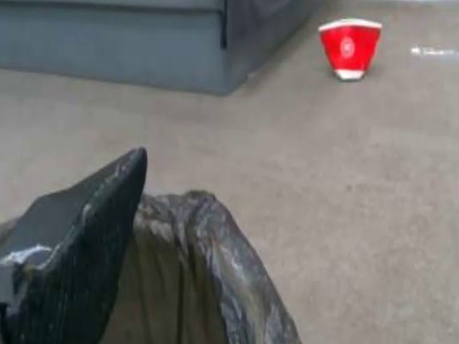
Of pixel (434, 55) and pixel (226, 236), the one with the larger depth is pixel (434, 55).
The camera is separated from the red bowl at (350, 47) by 101.0 centimeters.
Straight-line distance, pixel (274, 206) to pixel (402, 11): 92.4 centimeters.
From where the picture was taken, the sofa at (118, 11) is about 111.7 centimeters away.
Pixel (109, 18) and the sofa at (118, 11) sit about 4.0 centimeters from each other.
